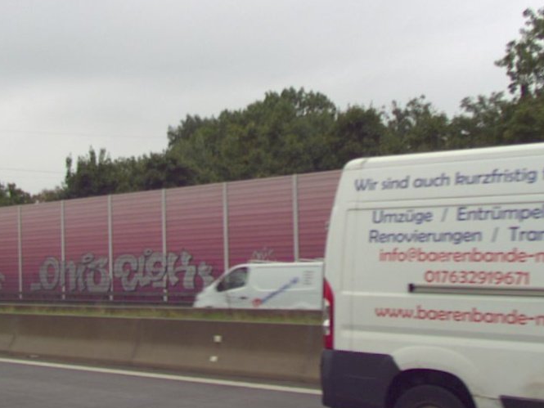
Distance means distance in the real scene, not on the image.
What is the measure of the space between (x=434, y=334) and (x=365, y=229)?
1011 mm

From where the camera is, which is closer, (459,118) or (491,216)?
(491,216)

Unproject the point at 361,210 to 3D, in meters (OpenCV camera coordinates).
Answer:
(0.72, 0.06, 6.87)

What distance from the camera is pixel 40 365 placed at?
1388 cm

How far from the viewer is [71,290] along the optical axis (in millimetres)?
45013

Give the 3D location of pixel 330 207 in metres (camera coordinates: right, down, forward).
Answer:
(0.48, 0.03, 7.03)

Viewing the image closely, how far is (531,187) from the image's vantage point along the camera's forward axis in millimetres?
6146

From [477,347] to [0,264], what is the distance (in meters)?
46.7

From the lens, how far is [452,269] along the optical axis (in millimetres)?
6373

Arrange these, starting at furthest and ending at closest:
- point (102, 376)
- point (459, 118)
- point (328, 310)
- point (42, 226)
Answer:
point (42, 226), point (459, 118), point (102, 376), point (328, 310)

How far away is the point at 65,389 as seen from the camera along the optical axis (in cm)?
1091

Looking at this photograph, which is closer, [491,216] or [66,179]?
[491,216]

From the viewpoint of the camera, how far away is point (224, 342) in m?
7.50

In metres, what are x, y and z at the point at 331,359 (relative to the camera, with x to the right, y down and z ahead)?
(0.49, 1.26, 6.82)

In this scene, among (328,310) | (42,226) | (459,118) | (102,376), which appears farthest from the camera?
(42,226)

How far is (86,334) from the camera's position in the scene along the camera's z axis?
14.7 metres

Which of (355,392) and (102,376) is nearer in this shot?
(355,392)

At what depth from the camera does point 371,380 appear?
6615 mm

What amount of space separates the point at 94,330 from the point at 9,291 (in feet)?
119

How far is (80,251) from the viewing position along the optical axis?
44.7m

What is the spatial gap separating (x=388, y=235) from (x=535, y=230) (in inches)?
46.1

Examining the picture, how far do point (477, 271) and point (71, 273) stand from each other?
40998mm

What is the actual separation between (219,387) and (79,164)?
45480 mm
